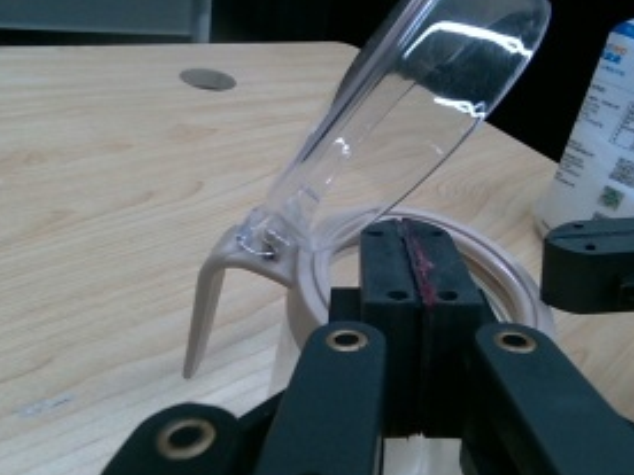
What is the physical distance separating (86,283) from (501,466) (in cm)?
22.1

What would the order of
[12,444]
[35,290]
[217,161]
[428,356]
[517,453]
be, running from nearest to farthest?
[517,453]
[428,356]
[12,444]
[35,290]
[217,161]

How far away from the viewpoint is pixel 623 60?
0.288 metres

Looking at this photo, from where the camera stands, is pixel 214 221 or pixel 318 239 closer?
pixel 318 239

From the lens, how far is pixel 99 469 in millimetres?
178

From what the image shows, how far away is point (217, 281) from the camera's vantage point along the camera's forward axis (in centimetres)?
16.0

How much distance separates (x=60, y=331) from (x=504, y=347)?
0.204 meters

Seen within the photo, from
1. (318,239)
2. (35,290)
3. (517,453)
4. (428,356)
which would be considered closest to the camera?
(517,453)

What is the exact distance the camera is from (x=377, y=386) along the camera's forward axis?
0.204ft

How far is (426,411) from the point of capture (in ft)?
0.266

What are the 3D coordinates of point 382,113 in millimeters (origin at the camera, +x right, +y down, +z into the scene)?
(15, -28, 110)

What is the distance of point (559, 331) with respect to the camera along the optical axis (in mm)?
281

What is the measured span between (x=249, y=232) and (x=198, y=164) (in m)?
0.212

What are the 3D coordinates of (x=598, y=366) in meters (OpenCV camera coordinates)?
(0.156, 0.071, 0.265)

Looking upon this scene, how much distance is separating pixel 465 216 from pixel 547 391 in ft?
1.040

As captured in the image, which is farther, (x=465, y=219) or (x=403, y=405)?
(x=465, y=219)

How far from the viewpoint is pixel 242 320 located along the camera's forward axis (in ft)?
0.801

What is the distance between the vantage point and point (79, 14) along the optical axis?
4.851 feet

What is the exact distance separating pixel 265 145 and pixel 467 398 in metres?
0.328

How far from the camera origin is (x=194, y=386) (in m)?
0.211

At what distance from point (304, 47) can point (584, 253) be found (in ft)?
1.720

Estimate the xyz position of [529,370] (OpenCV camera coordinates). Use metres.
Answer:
(0.028, 0.018, 0.064)

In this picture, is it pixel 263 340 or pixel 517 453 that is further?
pixel 263 340
